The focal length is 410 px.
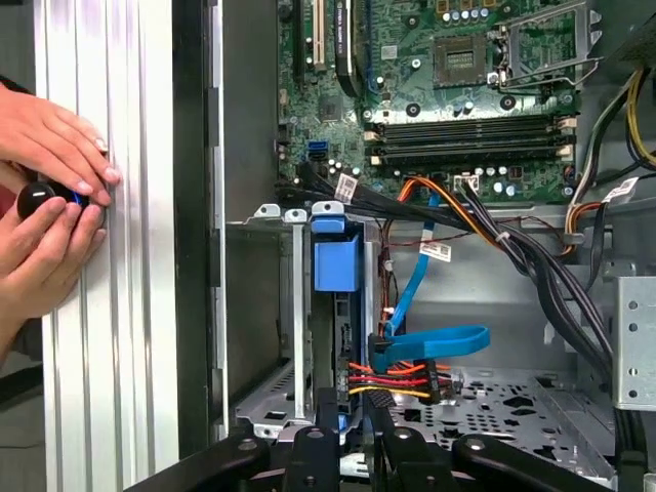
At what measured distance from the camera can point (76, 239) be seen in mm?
406

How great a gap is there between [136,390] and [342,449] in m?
0.307

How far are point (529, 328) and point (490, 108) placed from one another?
0.613ft

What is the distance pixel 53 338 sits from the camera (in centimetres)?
45.9

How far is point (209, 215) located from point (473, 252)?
23.3 centimetres

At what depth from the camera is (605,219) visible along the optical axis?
0.260 m

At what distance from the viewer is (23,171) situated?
41.4 cm

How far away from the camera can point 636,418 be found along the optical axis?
0.198 meters

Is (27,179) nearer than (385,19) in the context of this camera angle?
No

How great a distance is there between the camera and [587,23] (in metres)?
0.291

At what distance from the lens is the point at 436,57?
33.8 cm

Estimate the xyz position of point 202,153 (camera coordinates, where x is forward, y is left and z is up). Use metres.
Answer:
(0.216, 0.066, 0.053)

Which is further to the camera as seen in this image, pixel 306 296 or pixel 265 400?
pixel 265 400

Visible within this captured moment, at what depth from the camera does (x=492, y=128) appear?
0.323 meters

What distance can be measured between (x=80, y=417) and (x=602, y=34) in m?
0.603

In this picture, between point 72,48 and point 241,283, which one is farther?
point 72,48

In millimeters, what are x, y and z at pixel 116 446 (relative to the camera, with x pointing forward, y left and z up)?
(437, 229, -212)
